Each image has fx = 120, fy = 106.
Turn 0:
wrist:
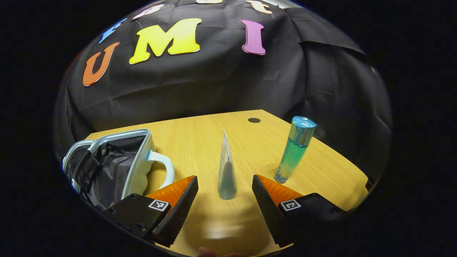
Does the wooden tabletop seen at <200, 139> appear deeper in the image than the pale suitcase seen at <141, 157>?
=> Yes
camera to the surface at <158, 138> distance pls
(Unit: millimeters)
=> Approximately 330 mm
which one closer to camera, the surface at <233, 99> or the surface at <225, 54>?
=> The surface at <225, 54>
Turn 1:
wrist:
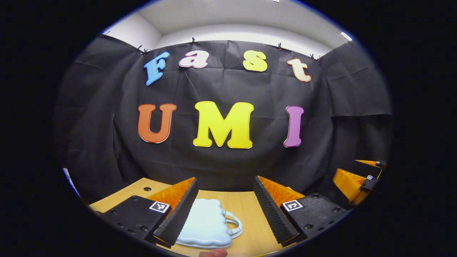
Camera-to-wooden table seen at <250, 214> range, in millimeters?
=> Approximately 393 mm
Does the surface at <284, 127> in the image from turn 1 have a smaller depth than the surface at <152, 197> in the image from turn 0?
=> No
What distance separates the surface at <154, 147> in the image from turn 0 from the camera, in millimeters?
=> Approximately 237 mm
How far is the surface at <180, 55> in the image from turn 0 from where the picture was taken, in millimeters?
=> Approximately 351 mm
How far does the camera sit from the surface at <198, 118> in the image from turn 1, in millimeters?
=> Approximately 615 mm
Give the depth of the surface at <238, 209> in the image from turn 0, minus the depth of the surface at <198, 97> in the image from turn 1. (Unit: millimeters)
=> -485 mm
